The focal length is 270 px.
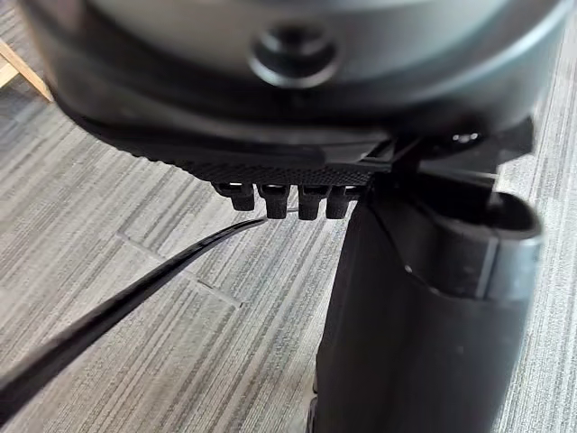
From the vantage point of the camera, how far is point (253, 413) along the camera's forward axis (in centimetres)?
52.3

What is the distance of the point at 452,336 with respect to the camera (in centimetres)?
4.4

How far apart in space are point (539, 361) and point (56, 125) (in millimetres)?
1311

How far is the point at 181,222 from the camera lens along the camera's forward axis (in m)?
0.636

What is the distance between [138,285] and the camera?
103 millimetres

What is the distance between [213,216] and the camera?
0.645 m

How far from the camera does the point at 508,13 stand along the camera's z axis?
37mm

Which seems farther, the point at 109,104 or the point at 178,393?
the point at 178,393

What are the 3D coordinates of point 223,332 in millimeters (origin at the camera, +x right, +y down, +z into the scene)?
(-163, 214, 570)

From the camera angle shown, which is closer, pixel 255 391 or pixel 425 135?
pixel 425 135

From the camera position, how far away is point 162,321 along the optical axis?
57.4cm

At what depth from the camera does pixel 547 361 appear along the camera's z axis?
58.5 cm

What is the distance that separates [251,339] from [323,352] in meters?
0.529

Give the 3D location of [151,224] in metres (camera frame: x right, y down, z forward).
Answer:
(-0.348, -0.016, 0.632)

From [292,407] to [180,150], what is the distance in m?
0.592

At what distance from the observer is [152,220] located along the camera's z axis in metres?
0.635

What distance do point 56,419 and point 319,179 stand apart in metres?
0.756

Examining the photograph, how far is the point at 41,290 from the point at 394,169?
31.41 inches

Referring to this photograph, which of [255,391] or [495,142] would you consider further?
[255,391]

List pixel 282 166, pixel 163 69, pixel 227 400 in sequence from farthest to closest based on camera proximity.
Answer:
pixel 227 400, pixel 282 166, pixel 163 69

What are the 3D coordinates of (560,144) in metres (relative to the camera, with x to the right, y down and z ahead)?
(0.712, -0.237, 0.728)

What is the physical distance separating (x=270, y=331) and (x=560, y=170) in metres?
0.851

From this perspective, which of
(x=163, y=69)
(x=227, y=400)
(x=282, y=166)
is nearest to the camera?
(x=163, y=69)
